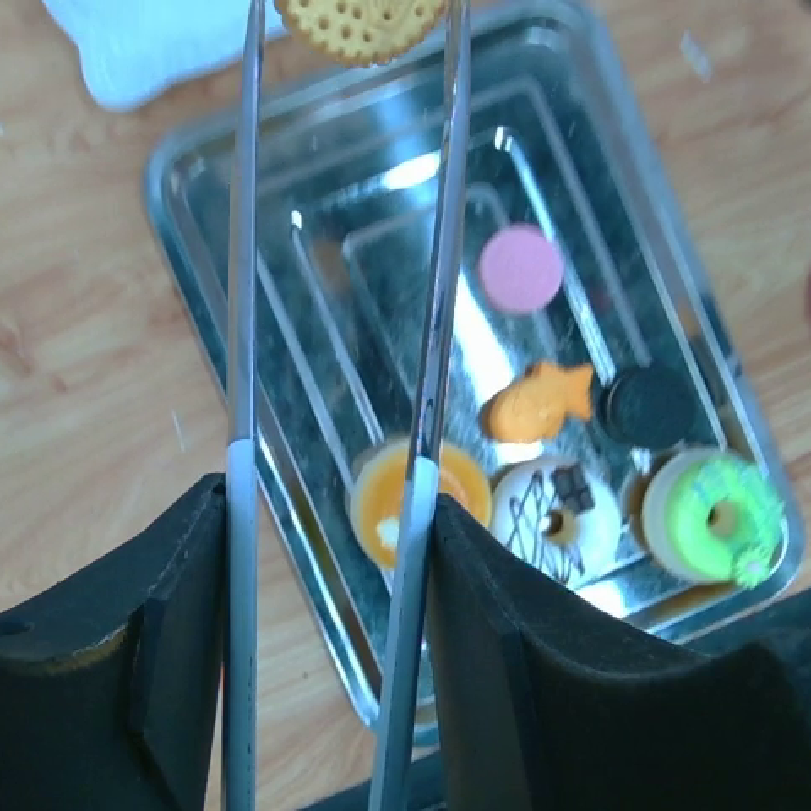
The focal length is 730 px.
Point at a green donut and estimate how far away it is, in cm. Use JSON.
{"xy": [723, 506], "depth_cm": 37.4}
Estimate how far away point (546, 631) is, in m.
0.077
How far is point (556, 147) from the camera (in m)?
0.392
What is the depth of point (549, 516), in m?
0.374
